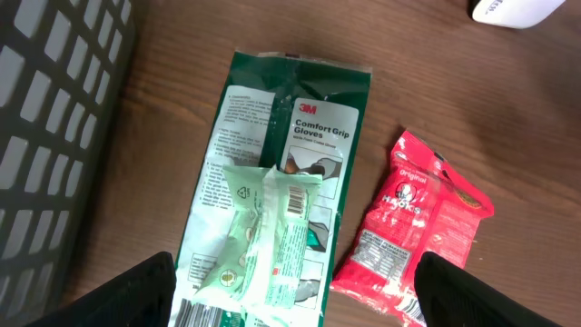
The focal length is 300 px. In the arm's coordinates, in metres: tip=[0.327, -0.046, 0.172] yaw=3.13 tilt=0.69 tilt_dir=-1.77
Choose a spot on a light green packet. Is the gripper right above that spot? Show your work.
Light green packet: pixel (251, 282)
Going straight down, the gripper lands at: (264, 246)
Gap right in the picture ≈ -0.009 m
Gap up in the picture ≈ -0.026 m
Picture right, in the arm's axes = (cos(yaw), sin(yaw)) = (cos(3.13), sin(3.13)) = (-1.000, 0.012)
Picture up, in the arm's axes = (-sin(yaw), cos(yaw)) = (-0.012, -1.000)
Move = gap right × picture right + gap up × picture up = -0.009 × (-1.000, 0.012) + (-0.026) × (-0.012, -1.000) = (0.009, 0.026) m
Target = tip + move = (0.327, -0.046) + (0.009, 0.026) = (0.336, -0.020) m
Distance to move = √(0.009² + 0.026²) = 0.028 m
Lined up (within 0.02 m)? 0.028 ≥ 0.02, so no
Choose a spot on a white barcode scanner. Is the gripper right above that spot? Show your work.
White barcode scanner: pixel (517, 14)
Going straight down, the gripper lands at: (264, 246)
Gap right in the picture ≈ 0.283 m
Gap up in the picture ≈ 0.255 m
Picture right, in the arm's axes = (cos(yaw), sin(yaw)) = (cos(3.13), sin(3.13)) = (-1.000, 0.012)
Picture up, in the arm's axes = (-sin(yaw), cos(yaw)) = (-0.012, -1.000)
Move = gap right × picture right + gap up × picture up = 0.283 × (-1.000, 0.012) + 0.255 × (-0.012, -1.000) = (-0.286, -0.252) m
Target = tip + move = (0.327, -0.046) + (-0.286, -0.252) = (0.041, -0.298) m
Distance to move = √((-0.286)² + (-0.252)²) = 0.381 m
Lined up (within 0.02 m)? 0.381 ≥ 0.02, so no
